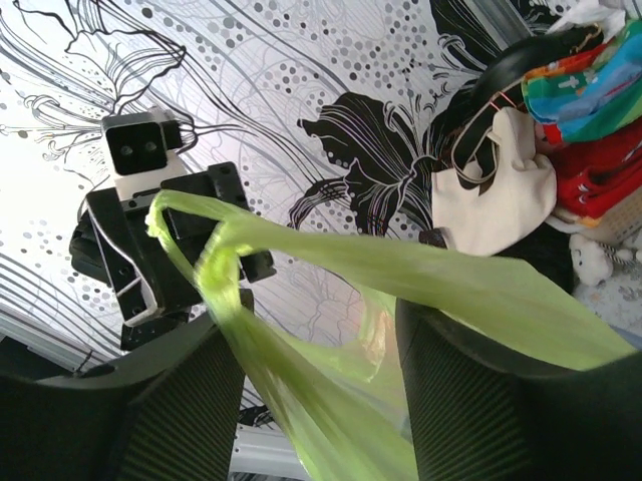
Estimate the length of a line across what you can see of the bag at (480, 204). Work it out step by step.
Actual size ≈ 23.5 cm
Opposite edges: (445, 239), (535, 152)
Apparent size = √((535 - 445)² + (239 - 152)²) = 125 px
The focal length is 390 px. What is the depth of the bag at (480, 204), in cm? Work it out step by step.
Distance = focal length · actual size / apparent size = 390 · 23.5 / 125 = 73.3 cm
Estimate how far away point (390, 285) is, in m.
0.132
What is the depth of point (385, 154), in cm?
81.5
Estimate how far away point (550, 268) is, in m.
0.617
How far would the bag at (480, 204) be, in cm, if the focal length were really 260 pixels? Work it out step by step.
Distance = focal length · actual size / apparent size = 260 · 23.5 / 125 = 48.9 cm
